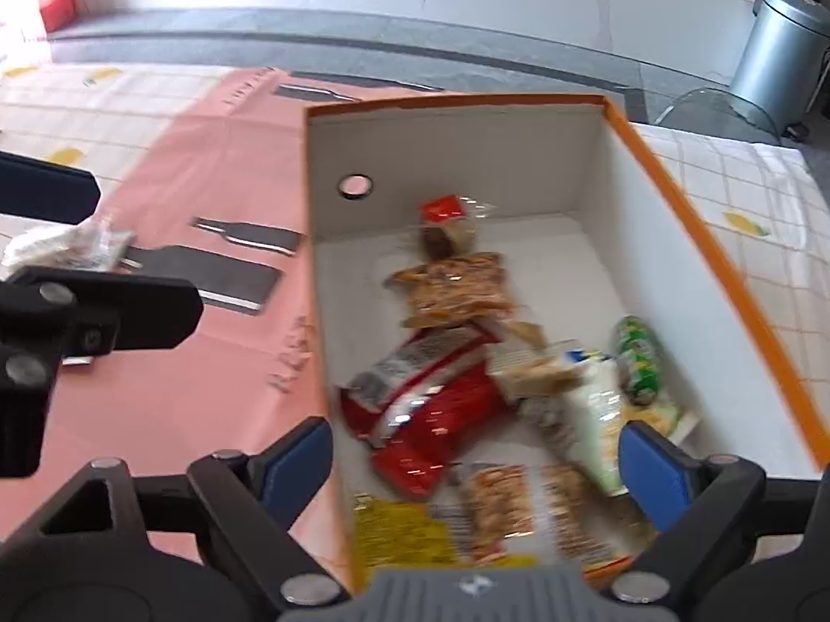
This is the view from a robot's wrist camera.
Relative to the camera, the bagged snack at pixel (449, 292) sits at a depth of 35.5 centimeters.
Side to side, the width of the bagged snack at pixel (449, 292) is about 6.4 centimeters.
